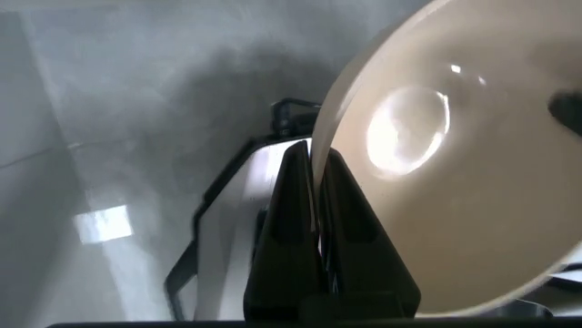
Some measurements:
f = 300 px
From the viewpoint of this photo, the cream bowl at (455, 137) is 7 inches away.
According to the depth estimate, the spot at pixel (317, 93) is 25 inches from the camera.
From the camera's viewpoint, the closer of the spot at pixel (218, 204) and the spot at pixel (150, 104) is the spot at pixel (218, 204).
